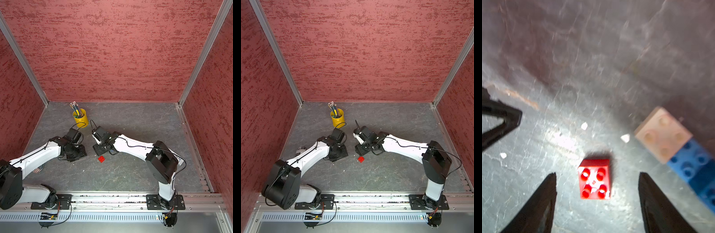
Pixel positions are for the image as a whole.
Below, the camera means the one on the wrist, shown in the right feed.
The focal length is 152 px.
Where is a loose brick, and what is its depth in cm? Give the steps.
Location: (594, 178)
Edges: (579, 180), (610, 178)
Size in pixels = √((610 − 579)² + (180 − 178)²) = 31 px
True size ≈ 3.2 cm
Depth = focal length × true size / size in pixels = 152 × 3.2 / 31 = 15.7 cm
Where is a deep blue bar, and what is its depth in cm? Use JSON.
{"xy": [713, 180], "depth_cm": 11.9}
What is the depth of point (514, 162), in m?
0.194
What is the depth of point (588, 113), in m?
0.176
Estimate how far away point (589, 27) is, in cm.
17.6
